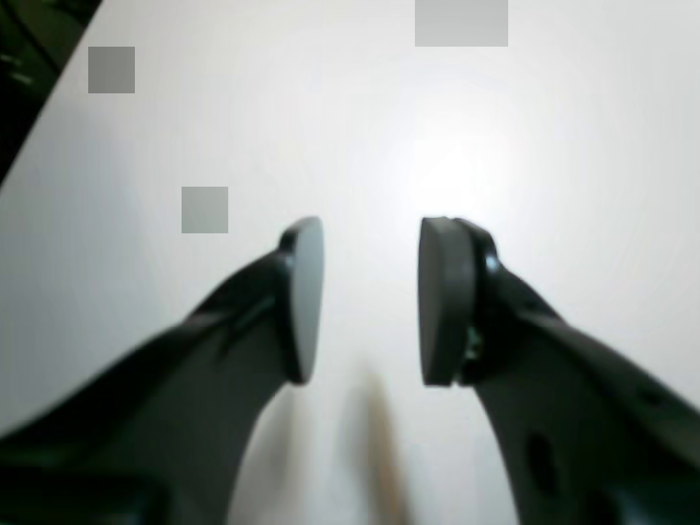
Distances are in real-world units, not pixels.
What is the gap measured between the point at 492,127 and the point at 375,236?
9.1 centimetres

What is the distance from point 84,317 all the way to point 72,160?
3.90 inches

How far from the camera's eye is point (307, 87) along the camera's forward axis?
0.24m

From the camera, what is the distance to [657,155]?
7.88 inches

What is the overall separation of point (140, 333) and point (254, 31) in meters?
0.20

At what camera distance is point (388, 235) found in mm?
211

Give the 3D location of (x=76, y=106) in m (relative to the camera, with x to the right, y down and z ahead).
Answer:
(-0.172, -0.099, 0.262)

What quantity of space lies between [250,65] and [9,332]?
20.5cm

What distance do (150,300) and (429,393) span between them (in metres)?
0.15

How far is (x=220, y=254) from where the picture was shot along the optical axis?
0.22m

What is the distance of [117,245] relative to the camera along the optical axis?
23.2cm

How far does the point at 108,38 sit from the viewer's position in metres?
0.27

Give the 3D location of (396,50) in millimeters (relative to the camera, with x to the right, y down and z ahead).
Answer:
(28, -128, 239)

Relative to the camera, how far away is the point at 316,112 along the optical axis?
9.27 inches

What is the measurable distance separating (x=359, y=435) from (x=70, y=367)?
15.7 cm

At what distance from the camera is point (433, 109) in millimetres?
226

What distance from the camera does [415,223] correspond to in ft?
0.69

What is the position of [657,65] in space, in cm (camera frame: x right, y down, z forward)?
(17.5, -11.2, 21.3)
